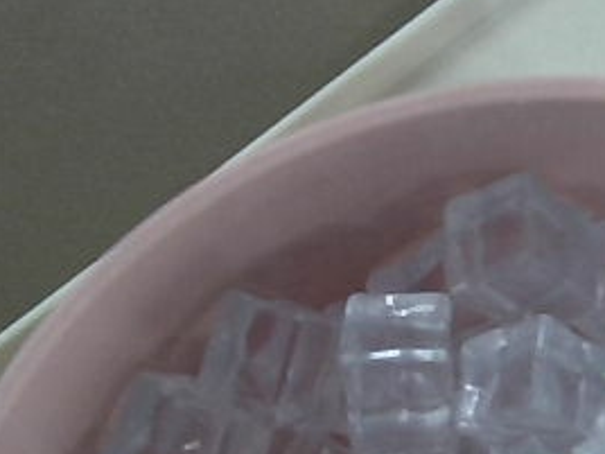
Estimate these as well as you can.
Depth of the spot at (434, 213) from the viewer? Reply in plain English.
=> I'd estimate 195mm.
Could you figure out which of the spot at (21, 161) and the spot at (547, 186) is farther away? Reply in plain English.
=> The farther one is the spot at (21, 161).
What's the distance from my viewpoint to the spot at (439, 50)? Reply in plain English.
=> Estimated at 253mm.
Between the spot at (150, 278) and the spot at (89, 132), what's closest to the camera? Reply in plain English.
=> The spot at (150, 278) is nearer the lens.
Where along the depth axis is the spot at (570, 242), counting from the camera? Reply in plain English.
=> The spot at (570, 242) sits about 190mm away.
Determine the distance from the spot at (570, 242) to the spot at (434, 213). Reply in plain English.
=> ~25mm
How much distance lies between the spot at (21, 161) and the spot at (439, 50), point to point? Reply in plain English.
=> Roughly 104mm in a straight line.
